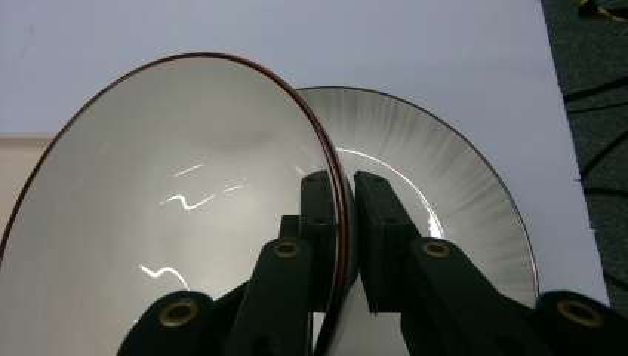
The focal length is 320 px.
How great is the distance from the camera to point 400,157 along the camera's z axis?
0.17 metres

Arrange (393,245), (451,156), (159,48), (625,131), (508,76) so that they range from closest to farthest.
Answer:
(393,245) → (451,156) → (508,76) → (159,48) → (625,131)

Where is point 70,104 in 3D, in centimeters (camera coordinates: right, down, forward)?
(-19.5, -5.9, 25.6)

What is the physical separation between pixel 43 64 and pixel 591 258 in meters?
0.42

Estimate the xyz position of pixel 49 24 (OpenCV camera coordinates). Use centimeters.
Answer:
(-26.0, -15.1, 31.5)

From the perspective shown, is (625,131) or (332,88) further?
(625,131)

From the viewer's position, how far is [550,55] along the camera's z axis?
0.19 meters

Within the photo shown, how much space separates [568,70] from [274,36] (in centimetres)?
97.5

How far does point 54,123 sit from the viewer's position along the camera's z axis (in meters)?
0.25

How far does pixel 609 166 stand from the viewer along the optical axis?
75.7 cm

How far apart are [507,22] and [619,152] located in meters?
0.83

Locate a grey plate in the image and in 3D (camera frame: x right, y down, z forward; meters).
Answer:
[436,171], at (0.061, -0.003, 0.161)

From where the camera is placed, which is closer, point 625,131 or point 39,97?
point 39,97

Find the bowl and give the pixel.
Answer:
(171, 215)

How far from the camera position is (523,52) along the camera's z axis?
18.9 cm

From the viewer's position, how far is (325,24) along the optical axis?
0.762ft

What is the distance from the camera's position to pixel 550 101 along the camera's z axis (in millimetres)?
174

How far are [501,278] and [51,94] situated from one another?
13.59 inches

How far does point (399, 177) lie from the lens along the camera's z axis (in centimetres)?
17.1
